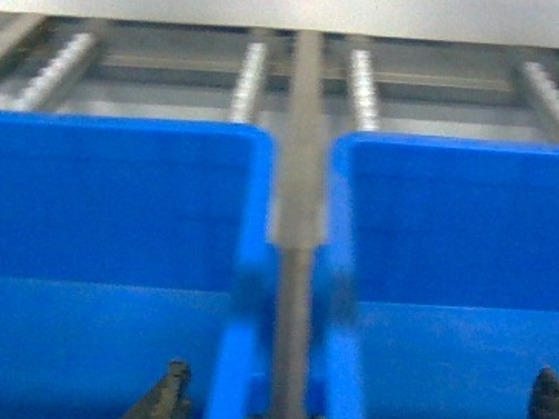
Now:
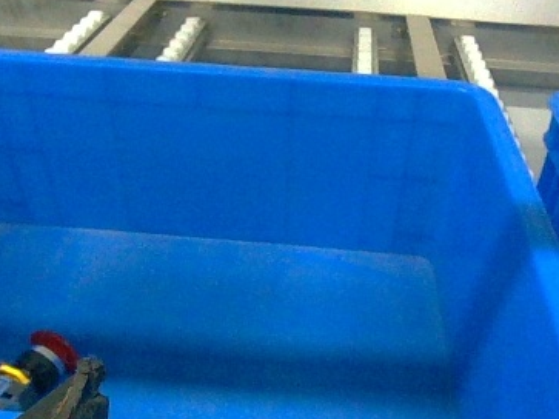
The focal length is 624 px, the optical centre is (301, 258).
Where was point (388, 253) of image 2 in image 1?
[207, 291]
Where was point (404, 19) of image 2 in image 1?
[298, 34]
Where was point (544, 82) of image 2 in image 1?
[436, 95]
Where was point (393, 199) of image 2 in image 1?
[200, 239]
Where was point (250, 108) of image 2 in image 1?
[37, 153]
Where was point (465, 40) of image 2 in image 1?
[357, 55]
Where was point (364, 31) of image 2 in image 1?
[253, 47]
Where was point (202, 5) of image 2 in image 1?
[94, 21]
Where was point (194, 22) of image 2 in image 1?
[84, 39]
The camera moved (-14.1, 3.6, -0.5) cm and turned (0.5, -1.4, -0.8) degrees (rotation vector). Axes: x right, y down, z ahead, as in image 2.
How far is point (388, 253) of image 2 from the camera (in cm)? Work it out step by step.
In image 1: (207, 291)
Lens distortion: small
Corrected for the turn = (207, 291) rotated by (-0.5, 1.4, 0.8) degrees = (222, 295)
Disparity in x = 222 − 388 = -166 px
Pixels from centre = 222 − 301 = -79 px
Depth = (focal length × move right − pixels from centre × move ahead) / disparity = (624 × (-14.1) − (-79) × (-0.5)) / (-166) = (-8798.4 − 39.5) / (-166) = -8837.9 / (-166) = 53.2 cm
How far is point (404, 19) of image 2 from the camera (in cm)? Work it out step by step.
In image 1: (298, 34)
Lens distortion: small
Corrected for the turn = (298, 34) rotated by (-0.5, 1.4, 0.8) degrees = (316, 40)
Disparity in x = 316 − 404 = -88 px
Pixels from centre = 316 − 301 = 15 px
Depth = (focal length × move right − pixels from centre × move ahead) / disparity = (624 × (-14.1) − 15 × (-0.5)) / (-88) = (-8798.4 − (-7.5)) / (-88) = -8790.9 / (-88) = 99.9 cm
